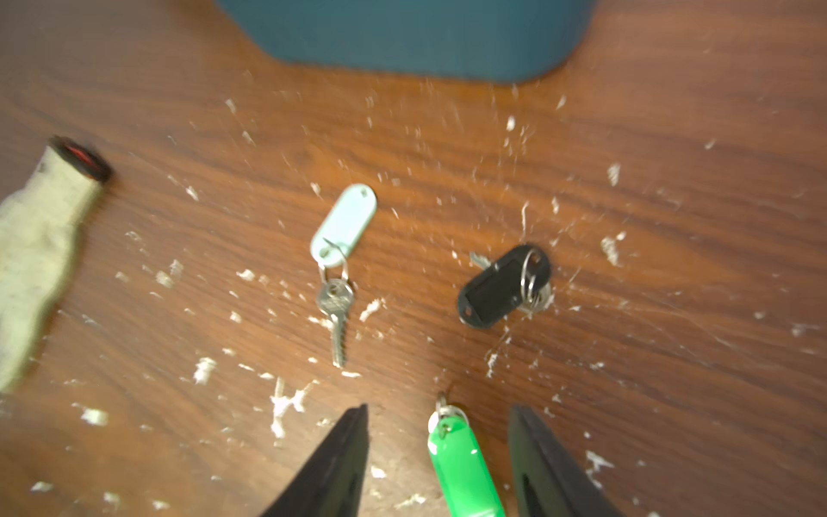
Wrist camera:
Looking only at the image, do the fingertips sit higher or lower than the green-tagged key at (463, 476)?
higher
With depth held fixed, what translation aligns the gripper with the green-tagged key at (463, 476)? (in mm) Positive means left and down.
[-16, +46]
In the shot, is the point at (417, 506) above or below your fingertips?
below
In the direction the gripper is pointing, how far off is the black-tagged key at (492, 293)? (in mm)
57
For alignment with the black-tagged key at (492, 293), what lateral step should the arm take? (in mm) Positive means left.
-33
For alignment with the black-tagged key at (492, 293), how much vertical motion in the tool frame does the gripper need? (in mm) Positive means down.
-11
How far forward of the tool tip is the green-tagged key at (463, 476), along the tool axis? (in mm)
10
